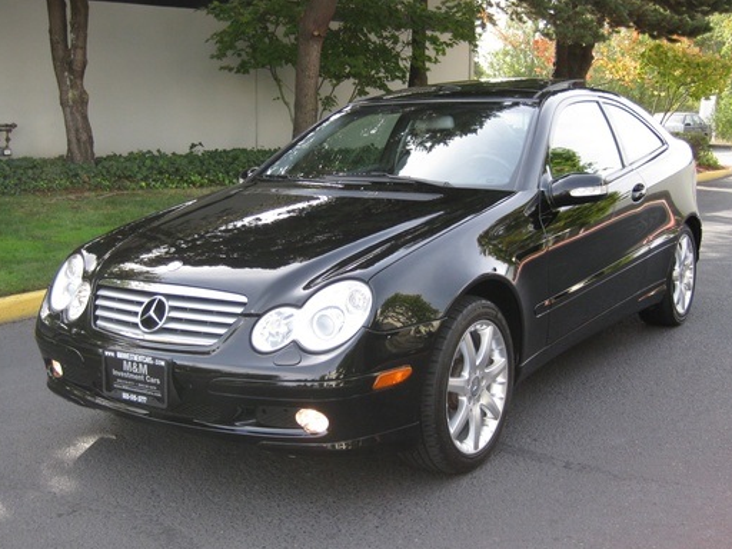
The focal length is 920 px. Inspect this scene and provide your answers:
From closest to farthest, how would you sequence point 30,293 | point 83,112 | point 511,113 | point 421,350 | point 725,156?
point 421,350
point 511,113
point 30,293
point 83,112
point 725,156

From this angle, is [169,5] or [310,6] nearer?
[310,6]

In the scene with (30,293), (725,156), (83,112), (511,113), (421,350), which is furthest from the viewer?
(725,156)

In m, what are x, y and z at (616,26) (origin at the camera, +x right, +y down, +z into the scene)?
(4.41, -4.36, 16.22)

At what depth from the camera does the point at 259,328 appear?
337 cm

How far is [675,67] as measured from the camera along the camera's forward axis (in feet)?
68.4

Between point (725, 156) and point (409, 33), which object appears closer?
point (409, 33)

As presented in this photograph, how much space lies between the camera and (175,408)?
344 centimetres

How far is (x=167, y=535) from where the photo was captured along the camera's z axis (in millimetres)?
3361

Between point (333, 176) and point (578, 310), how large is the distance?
1438 millimetres

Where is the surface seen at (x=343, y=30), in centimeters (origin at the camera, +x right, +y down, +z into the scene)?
(-38, -414, 1564)

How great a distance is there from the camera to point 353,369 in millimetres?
3298

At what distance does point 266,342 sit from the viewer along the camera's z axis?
3.34 meters

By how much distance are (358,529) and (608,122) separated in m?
3.02

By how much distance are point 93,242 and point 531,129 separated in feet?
7.20

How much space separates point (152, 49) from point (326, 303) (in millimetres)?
13266

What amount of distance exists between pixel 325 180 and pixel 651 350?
2.34 m

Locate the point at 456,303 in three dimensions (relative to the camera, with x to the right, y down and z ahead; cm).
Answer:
(37, 12, 369)

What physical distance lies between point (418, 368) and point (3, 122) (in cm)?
1215

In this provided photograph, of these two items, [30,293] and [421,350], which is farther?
[30,293]

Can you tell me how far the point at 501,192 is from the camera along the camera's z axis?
4.29 metres

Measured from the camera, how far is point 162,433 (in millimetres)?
4235

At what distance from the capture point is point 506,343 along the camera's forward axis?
3997 mm
